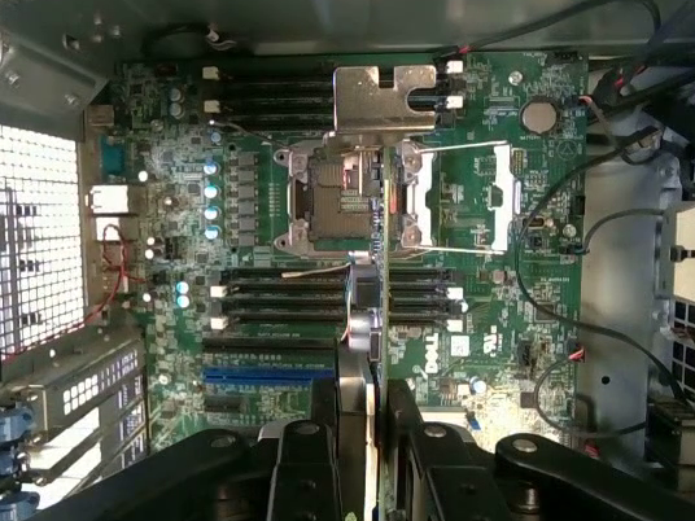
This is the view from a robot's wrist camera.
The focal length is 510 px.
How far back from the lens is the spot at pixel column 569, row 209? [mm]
319 mm
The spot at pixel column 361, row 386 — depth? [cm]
13.9 cm
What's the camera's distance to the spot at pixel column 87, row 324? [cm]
30.0 cm
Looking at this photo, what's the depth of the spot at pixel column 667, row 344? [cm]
33.7 cm
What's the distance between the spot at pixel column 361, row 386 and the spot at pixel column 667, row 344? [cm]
28.4 cm
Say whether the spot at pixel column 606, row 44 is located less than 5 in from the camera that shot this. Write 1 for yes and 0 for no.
0
